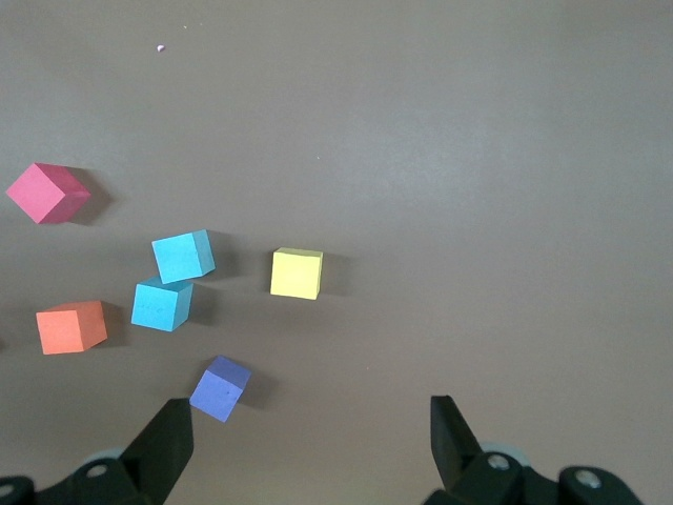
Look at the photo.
### the depth at pixel <144, 100>, in centimetres? No need to be exact.
Around 58 cm

### Using depth, how far is pixel <470, 270> from pixel <419, 348>, in centimetres? No need to be exact.
Around 14 cm

### what's the real distance pixel <407, 45> to pixel <236, 216>
Use centimetres. No need to be exact.
Around 34 cm

### How far does pixel <440, 104> lie from the point of view of this shot, in centimetres? No need to be exact.
Around 58 cm

### Pixel <615, 397> — depth, in centimetres? No need to be exact.
Around 63 cm

### Estimate the true distance between pixel <144, 100> and pixel <615, 397>. Use centimetres. No need to be exact.
Around 84 cm

### Can you tell how far pixel <236, 216> is from the camera, in centimetres? No need to be exact.
Around 60 cm

### depth of pixel <470, 270>
Use centimetres. No need to be exact.
Around 61 cm

